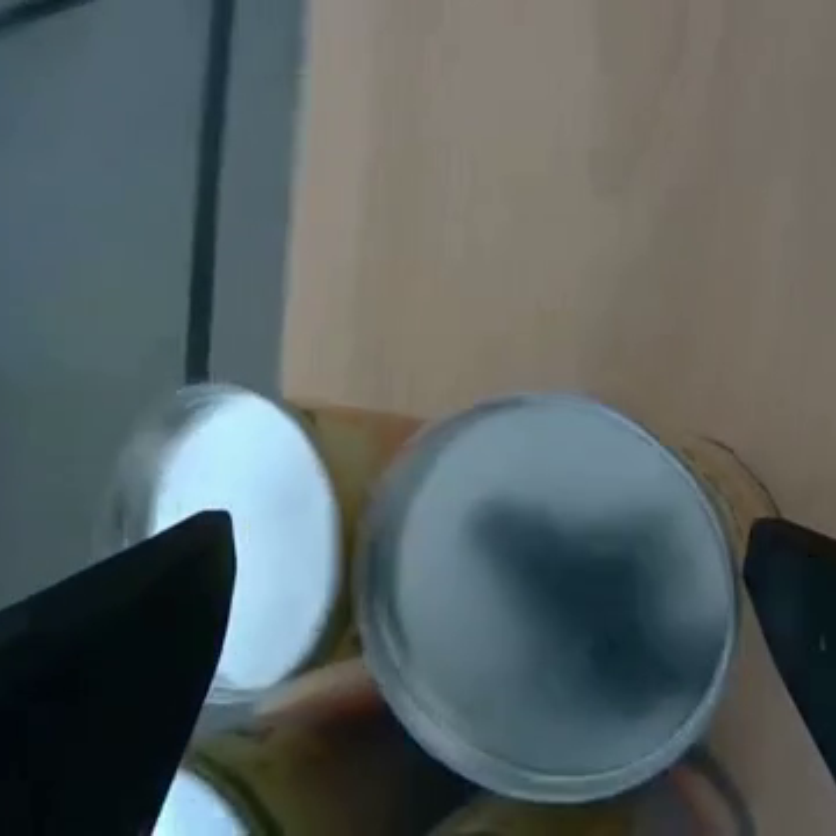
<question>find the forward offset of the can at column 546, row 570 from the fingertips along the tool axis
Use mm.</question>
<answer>11</answer>
